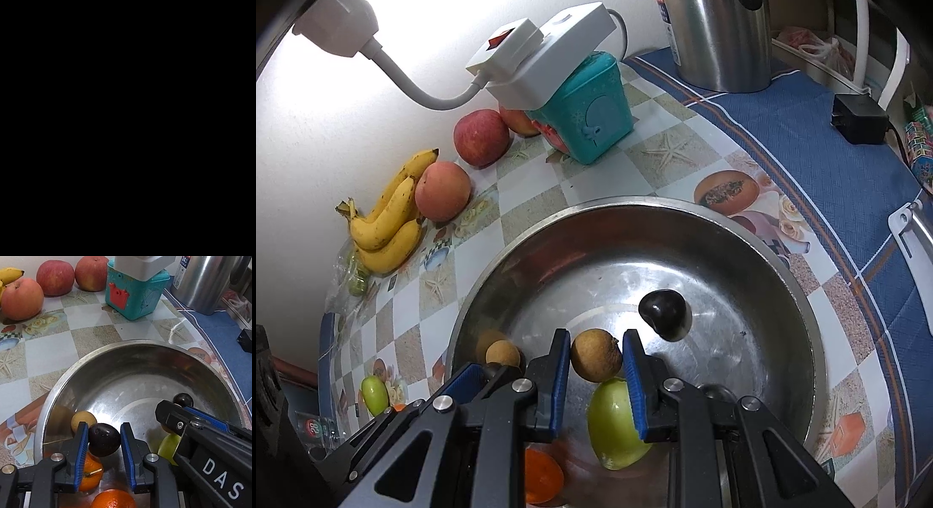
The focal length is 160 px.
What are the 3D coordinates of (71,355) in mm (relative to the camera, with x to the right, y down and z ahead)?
(-68, -34, 194)

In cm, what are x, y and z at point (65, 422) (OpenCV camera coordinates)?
(-5.6, 3.9, 14.2)

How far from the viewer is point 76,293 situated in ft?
0.885

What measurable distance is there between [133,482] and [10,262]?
0.400 meters

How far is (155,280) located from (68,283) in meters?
0.156

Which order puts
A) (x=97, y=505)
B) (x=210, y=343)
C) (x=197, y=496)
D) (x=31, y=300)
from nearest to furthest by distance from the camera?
(x=197, y=496), (x=97, y=505), (x=31, y=300), (x=210, y=343)

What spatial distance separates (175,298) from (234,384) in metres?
0.231

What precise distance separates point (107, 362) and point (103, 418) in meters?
0.060

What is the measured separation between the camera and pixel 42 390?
16.5cm

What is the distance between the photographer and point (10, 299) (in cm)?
16.8

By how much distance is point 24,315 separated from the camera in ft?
0.648

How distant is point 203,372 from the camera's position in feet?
0.640

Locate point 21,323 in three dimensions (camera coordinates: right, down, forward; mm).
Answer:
(-162, -96, 206)

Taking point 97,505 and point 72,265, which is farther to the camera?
point 72,265

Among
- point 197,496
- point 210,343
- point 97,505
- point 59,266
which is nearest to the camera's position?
point 197,496

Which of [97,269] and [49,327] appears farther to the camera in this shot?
[97,269]

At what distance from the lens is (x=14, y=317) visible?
0.191 meters

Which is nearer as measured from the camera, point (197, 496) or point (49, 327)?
point (197, 496)

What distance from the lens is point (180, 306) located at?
31.7 centimetres

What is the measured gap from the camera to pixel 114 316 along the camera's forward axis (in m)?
0.250

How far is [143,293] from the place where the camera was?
0.668 feet

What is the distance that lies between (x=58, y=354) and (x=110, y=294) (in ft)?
0.435

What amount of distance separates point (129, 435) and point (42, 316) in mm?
227
